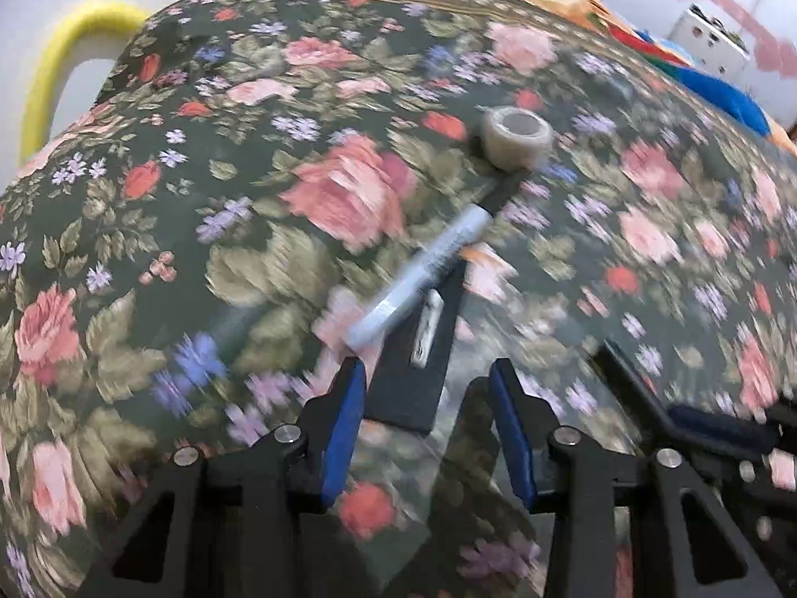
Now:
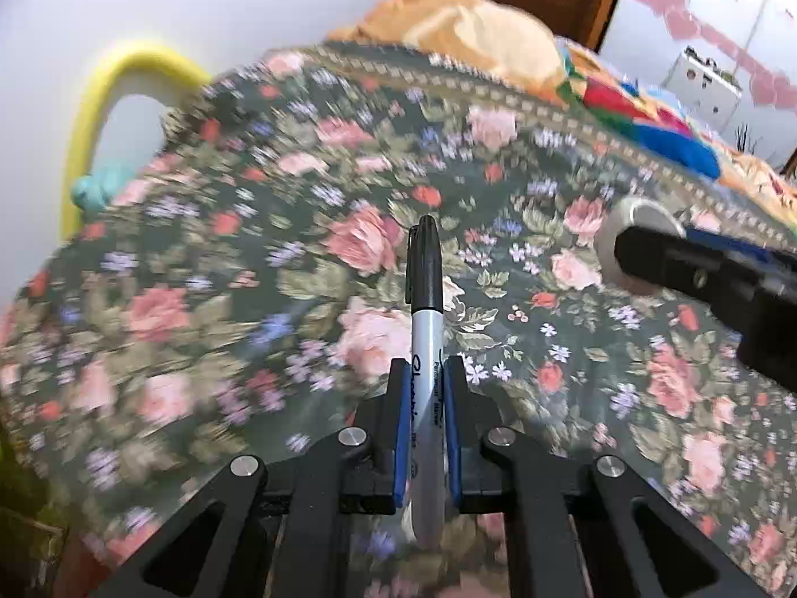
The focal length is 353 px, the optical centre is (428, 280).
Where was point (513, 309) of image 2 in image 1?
[584, 294]
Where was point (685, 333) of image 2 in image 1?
[763, 319]
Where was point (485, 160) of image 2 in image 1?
[516, 85]
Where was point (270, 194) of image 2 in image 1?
[212, 132]
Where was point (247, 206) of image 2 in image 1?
[177, 152]
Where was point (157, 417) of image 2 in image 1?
[49, 519]
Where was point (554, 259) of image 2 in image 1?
[622, 219]
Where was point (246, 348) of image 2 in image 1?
[151, 403]
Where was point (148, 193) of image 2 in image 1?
[56, 154]
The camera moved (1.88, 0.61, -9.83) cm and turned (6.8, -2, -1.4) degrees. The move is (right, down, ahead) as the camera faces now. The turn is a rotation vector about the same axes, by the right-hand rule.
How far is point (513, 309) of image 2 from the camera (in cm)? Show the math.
In image 1: (584, 294)
Lens distortion: too large to triangulate
Depth by eye ≈ 24.9 cm
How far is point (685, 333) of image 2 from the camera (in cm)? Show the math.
In image 1: (763, 319)
Lens distortion: too large to triangulate
Depth by eye ≈ 25.2 cm
